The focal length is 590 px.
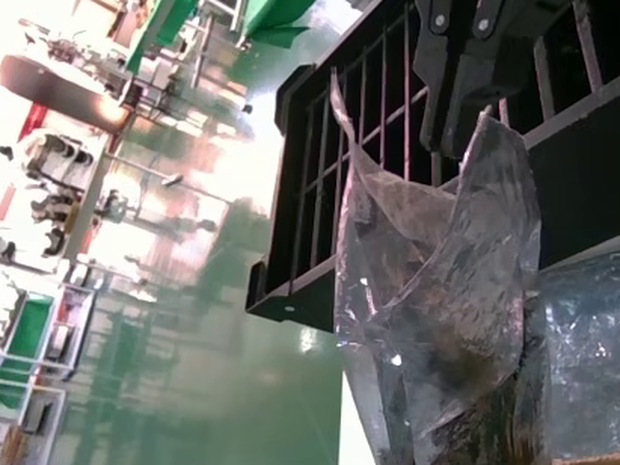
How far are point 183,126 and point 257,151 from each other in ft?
7.087

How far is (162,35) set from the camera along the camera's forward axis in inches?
223.46

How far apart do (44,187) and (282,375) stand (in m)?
2.848

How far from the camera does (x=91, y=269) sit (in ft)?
23.941

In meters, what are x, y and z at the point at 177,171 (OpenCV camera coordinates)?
(-1.223, -0.567, 5.710)

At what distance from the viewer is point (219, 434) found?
126.21 inches

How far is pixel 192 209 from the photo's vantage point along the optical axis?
497.5 cm

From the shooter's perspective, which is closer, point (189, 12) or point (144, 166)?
point (189, 12)

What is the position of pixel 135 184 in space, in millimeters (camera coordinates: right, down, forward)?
(-1917, -522, 6806)

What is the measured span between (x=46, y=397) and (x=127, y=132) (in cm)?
325.1

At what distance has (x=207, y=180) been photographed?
4.901 m

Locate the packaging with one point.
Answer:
[438, 301]

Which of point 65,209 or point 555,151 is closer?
point 555,151

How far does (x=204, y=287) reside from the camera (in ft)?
13.673

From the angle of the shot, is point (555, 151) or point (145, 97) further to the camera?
point (145, 97)

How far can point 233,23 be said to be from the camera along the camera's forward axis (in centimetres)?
564.8

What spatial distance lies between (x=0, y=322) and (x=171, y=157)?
2.380 metres

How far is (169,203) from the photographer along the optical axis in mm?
5590
